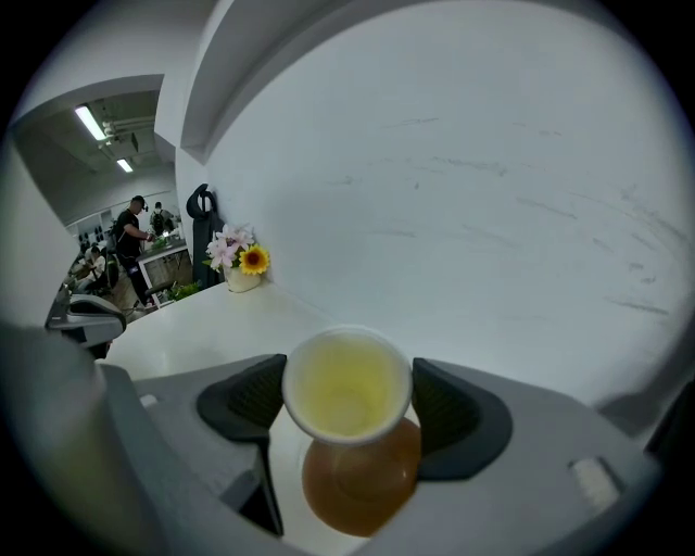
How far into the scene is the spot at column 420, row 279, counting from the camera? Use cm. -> about 21.0 cm
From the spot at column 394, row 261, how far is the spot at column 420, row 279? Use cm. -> about 4.4 cm
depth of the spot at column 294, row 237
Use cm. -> about 35.3 cm
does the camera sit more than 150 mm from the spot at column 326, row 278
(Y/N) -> Y
